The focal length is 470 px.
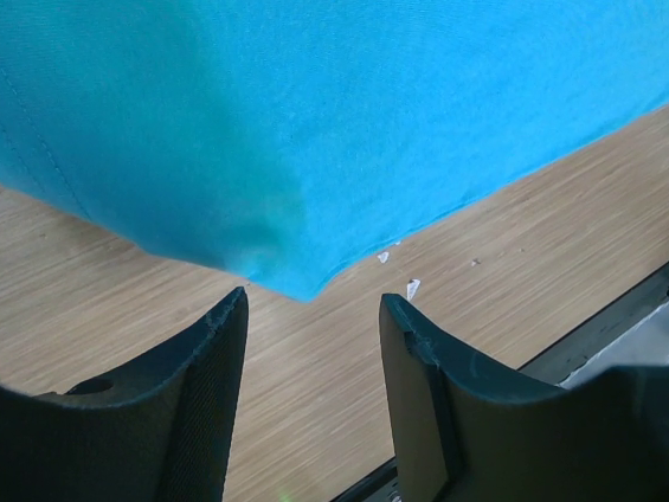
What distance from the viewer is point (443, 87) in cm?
17.5

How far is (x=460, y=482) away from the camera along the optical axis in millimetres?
70

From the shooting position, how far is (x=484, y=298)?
313 mm

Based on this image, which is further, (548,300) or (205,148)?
(548,300)

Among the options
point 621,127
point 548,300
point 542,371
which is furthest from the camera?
point 542,371

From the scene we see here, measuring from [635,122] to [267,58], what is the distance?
0.252 metres

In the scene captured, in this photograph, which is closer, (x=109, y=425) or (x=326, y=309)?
(x=109, y=425)

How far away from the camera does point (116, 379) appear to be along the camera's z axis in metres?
0.077

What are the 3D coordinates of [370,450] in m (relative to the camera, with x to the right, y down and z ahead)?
(0.028, 0.156, 0.366)

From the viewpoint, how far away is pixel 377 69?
0.507ft

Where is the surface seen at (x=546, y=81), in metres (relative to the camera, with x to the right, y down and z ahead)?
(0.095, -0.076, 0.206)

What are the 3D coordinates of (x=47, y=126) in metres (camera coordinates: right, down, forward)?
(-0.071, -0.031, 0.112)

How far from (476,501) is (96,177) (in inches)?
4.67

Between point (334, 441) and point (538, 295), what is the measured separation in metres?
0.190

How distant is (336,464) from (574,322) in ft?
0.909

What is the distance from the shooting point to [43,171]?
118 mm

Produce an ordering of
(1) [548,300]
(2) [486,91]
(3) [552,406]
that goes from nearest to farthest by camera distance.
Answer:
1. (3) [552,406]
2. (2) [486,91]
3. (1) [548,300]

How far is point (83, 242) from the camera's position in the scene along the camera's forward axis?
136 mm

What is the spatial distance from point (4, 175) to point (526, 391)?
0.414 feet

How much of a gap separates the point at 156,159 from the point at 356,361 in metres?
0.177

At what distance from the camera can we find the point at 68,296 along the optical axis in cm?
14.4

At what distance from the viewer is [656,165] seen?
33.8 centimetres

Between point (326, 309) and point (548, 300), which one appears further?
point (548, 300)
